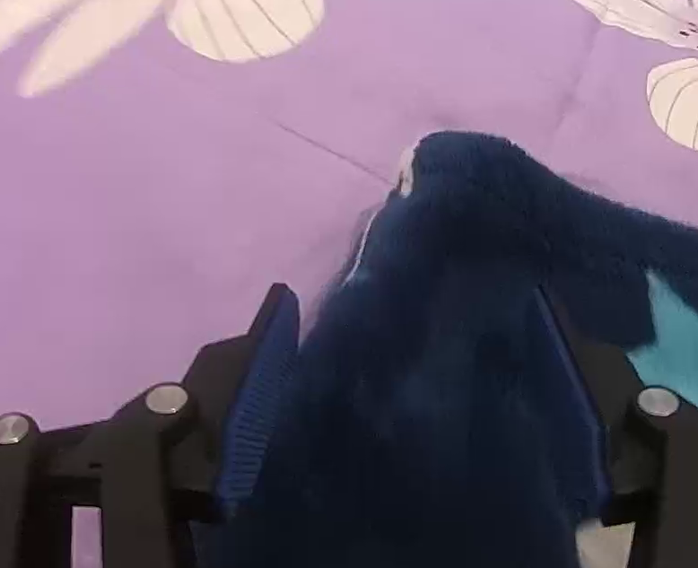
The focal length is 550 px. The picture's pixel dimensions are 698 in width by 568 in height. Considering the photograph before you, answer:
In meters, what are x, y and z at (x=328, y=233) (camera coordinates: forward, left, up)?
(0.183, 0.007, 0.017)

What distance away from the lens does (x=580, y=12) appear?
8.76 inches

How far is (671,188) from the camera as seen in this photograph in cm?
18.5

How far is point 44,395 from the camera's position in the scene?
0.167 metres

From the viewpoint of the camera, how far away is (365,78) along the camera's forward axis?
20.2cm

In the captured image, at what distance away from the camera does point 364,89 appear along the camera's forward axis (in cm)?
20.0

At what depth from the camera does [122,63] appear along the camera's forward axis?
207 millimetres

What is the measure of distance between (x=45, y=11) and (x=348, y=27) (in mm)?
161

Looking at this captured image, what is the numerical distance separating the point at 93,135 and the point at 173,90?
0.123 feet

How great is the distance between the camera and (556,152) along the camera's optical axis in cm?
19.1

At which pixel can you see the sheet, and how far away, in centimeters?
(141, 170), 19.1 centimeters

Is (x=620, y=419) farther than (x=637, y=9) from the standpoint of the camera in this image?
No

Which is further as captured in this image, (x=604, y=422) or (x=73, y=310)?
(x=73, y=310)

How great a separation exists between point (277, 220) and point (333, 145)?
34 millimetres

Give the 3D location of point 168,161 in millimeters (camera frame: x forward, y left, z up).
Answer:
(192, 67, 42)

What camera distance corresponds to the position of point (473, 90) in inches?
7.86

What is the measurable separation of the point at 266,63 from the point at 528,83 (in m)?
0.106

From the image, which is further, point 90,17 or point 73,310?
point 90,17
